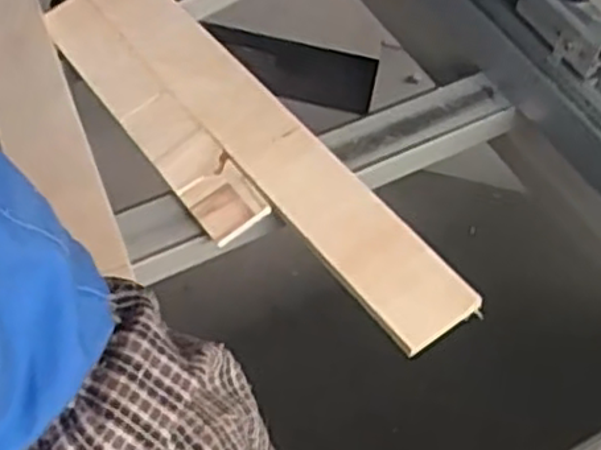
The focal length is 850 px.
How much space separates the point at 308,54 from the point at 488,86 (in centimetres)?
58.7

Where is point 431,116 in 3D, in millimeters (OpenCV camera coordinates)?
(129, -107, 840)

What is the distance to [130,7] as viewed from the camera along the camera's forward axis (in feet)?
2.720

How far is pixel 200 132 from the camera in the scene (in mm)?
759

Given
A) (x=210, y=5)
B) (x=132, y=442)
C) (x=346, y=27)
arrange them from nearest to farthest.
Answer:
(x=132, y=442) → (x=210, y=5) → (x=346, y=27)

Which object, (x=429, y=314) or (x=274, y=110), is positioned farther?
(x=274, y=110)

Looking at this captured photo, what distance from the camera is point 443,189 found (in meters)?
1.462

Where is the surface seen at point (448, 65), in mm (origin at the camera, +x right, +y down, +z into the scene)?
(162, -175, 933)

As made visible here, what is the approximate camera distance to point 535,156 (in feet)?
2.869

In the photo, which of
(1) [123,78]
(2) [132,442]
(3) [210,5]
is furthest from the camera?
(3) [210,5]

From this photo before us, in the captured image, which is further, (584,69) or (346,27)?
(346,27)

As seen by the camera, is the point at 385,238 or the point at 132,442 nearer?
the point at 132,442

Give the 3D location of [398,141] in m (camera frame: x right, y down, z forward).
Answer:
(0.093, -0.079, 0.813)

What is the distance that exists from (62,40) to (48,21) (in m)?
0.025

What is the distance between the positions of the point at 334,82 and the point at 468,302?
787 mm

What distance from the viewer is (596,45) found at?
783 mm

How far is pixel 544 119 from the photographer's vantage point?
842 mm

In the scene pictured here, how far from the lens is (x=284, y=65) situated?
1435 mm

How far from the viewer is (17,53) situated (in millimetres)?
807

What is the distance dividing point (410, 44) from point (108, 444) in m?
0.721

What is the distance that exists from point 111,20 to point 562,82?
0.433m

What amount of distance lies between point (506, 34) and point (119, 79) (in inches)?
15.32

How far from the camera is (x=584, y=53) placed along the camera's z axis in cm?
79.7
